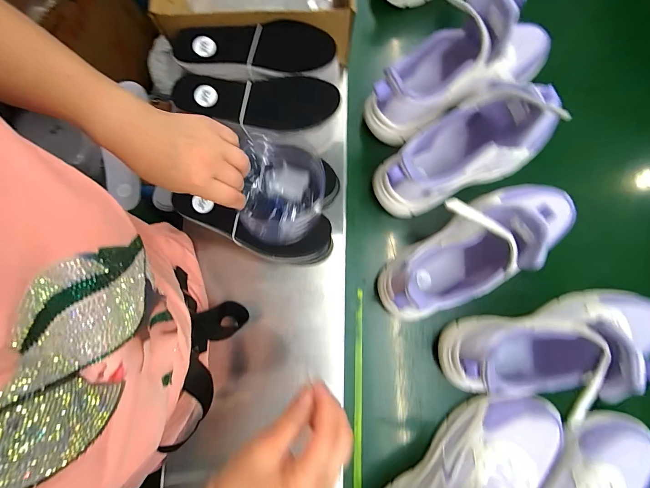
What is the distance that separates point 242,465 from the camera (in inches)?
8.69

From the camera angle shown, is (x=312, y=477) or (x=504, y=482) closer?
(x=312, y=477)

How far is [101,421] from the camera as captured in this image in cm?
18.5

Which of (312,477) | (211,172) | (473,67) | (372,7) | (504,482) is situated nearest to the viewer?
(312,477)

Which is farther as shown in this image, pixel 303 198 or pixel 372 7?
pixel 372 7

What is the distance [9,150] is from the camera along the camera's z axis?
0.173 m

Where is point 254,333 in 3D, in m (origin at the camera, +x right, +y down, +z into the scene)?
(-0.124, 0.158, 0.573)

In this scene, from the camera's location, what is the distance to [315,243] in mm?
415

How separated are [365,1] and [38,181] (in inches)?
24.86

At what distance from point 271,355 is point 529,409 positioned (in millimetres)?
408

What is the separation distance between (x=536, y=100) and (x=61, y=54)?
0.442 m

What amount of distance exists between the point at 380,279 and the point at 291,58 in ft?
1.050

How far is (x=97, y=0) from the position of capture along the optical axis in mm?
1003

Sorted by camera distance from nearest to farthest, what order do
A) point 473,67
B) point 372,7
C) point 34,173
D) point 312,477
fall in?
point 34,173, point 312,477, point 473,67, point 372,7

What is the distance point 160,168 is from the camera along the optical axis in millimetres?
274

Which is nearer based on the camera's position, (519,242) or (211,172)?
(211,172)

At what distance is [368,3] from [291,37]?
282 millimetres

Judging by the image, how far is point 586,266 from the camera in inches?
36.08

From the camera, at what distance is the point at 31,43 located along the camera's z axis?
0.830 feet

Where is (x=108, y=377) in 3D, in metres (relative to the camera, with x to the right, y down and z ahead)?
(-0.127, 0.079, 0.192)

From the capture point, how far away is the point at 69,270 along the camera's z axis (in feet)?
0.587

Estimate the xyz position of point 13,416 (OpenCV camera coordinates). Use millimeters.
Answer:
(-138, 77, 145)

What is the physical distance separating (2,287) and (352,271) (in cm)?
40.4
